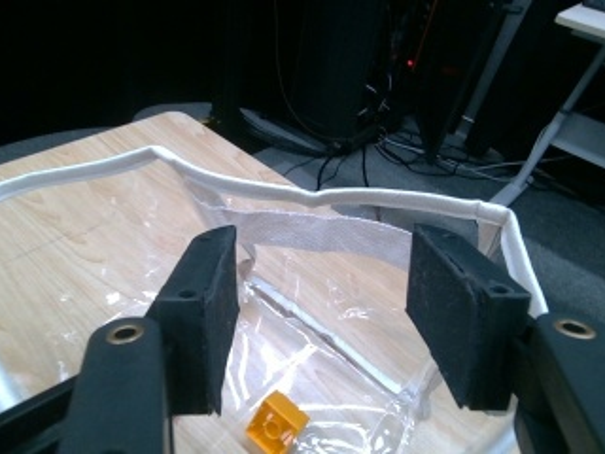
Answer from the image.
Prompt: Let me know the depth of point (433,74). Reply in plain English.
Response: From where the picture was taken, point (433,74) is about 71.6 in away.

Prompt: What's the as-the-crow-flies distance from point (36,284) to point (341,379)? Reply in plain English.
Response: Point (341,379) lies at a distance from point (36,284) of about 11.0 in.

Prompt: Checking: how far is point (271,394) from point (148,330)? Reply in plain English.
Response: The segment joining point (271,394) and point (148,330) has a length of 10.2 in.

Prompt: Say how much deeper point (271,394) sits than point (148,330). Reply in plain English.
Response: The difference in camera distance, point (271,394) minus point (148,330), is 9.3 in.

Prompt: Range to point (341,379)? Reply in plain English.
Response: The z-distance from the camera to point (341,379) is 13.4 in.

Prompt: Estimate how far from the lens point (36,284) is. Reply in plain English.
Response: Point (36,284) appears at a camera distance of 14.0 in.

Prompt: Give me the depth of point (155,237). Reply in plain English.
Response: Point (155,237) lies at roughly 16.5 in from the camera.

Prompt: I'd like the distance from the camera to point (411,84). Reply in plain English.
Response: By my estimate, point (411,84) is 77.6 in from the camera.

